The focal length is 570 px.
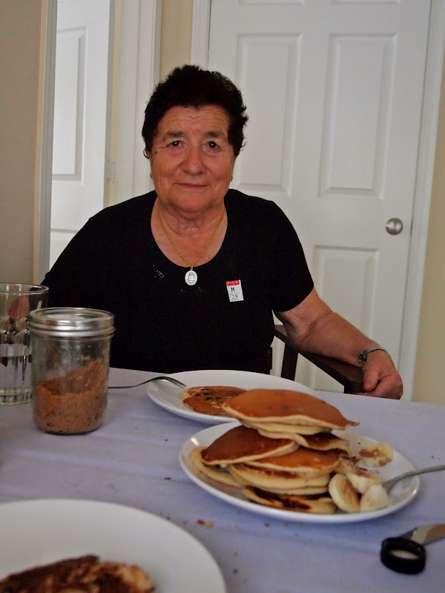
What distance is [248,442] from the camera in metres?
0.65

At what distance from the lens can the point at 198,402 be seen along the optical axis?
3.09ft

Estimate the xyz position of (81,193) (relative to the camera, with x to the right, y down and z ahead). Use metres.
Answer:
(-0.75, -0.55, 3.01)

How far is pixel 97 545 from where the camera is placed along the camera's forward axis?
516 mm

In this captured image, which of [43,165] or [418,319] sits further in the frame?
[418,319]

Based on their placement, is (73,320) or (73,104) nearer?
(73,320)

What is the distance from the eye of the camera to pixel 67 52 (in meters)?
2.92

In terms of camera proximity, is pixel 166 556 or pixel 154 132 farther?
pixel 154 132

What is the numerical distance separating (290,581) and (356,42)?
270 cm

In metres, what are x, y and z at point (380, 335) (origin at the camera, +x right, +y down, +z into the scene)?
(0.78, 0.19, 2.80)

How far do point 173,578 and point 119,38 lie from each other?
287cm

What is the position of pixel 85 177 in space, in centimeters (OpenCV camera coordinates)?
(-72, -62, 296)

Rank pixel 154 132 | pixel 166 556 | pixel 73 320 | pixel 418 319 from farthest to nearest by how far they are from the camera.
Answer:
pixel 418 319, pixel 154 132, pixel 73 320, pixel 166 556

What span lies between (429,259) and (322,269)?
516 mm

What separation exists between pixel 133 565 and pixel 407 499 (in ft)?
1.10

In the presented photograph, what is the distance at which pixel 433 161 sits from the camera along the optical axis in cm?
267

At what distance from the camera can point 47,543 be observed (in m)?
0.52

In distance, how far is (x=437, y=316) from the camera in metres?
2.78

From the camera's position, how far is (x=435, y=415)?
105 centimetres

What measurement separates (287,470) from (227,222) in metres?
1.14

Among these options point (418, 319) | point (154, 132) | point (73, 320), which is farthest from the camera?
point (418, 319)

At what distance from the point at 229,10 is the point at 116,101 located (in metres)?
0.72

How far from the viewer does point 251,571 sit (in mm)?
532
